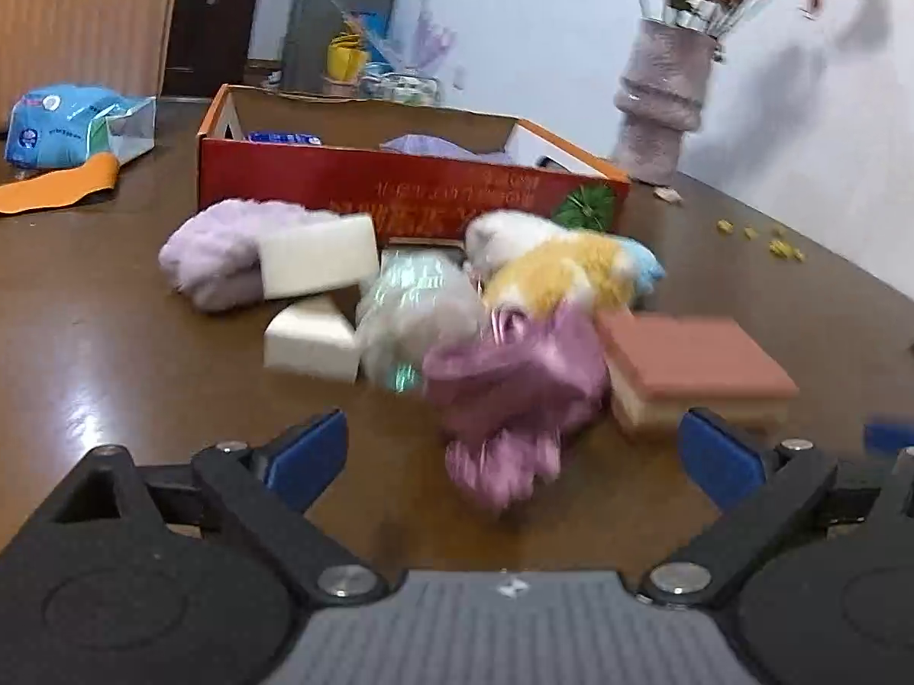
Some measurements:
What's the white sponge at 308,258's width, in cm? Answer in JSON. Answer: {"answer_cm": 3.3}
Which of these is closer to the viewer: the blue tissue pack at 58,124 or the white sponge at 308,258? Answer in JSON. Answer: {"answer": "white sponge"}
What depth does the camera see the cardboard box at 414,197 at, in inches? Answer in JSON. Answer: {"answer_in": 15.0}
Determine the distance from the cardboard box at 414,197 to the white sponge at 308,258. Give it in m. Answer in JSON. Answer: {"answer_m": 0.133}
